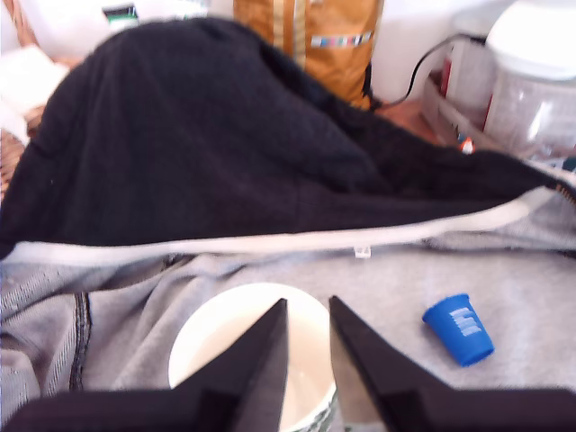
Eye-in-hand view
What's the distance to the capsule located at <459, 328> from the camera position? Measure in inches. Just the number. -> 10
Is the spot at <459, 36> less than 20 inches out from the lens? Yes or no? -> Yes.
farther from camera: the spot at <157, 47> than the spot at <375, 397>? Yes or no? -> Yes.
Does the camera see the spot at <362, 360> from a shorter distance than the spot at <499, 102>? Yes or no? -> Yes.
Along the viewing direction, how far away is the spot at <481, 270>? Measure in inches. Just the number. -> 12
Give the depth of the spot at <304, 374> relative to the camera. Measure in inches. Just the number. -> 8
